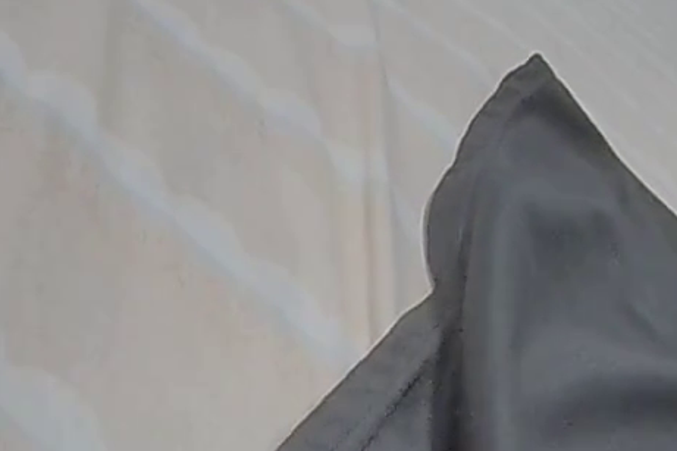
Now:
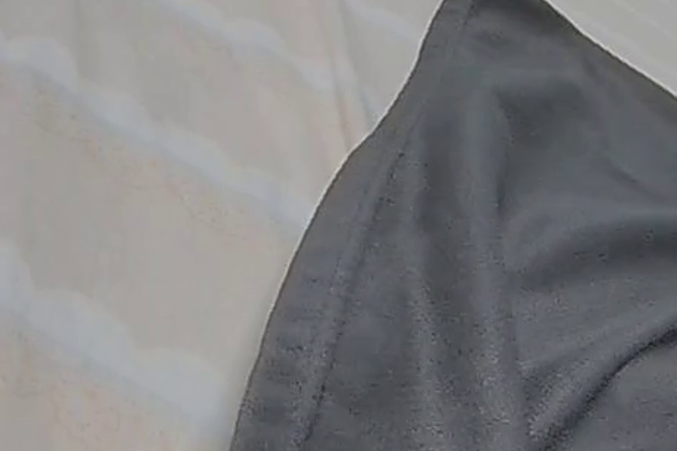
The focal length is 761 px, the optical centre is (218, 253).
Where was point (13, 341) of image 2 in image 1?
out of view
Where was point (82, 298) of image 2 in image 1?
[56, 383]
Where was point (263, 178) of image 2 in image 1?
[274, 273]
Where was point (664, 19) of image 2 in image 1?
out of view
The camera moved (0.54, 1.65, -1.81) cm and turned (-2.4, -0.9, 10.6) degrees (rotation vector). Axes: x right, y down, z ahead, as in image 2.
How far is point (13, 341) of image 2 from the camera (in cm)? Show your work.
Match in image 1: out of view, so can't triangulate
Depth by eye ≈ 17.2 cm
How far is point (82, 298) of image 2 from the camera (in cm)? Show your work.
Match in image 1: (56, 383)
Lens distortion: small
Corrected for the turn = (56, 383) rotated by (2.4, 0.9, -10.6) degrees = (93, 376)
Disparity in y = 376 - 298 = 78 px
Pixels from centre = 376 - 253 = 123 px
Depth = (focal length · move down - pixels from centre · move ahead) / disparity = (761 · 1.65 - 123 · (-1.81)) / 78 = (1255.65 - (-222.63)) / 78 = 1478.28 / 78 = 19.0 cm
